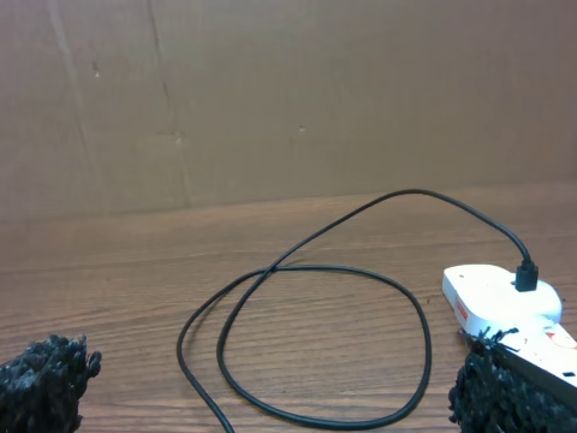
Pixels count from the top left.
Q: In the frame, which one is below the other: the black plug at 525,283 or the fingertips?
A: the fingertips
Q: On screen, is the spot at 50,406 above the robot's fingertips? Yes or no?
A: no
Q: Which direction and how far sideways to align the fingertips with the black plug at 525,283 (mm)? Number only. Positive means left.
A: -186
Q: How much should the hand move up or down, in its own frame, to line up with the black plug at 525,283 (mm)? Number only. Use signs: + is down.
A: 97
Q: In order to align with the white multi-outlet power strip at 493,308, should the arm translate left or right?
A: right
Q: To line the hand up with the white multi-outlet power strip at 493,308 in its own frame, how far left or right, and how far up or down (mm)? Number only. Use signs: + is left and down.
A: (-160, 113)
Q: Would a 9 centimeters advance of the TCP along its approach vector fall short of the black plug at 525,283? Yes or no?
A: yes
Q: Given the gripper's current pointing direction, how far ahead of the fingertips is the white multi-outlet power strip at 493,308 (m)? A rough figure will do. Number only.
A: 0.16
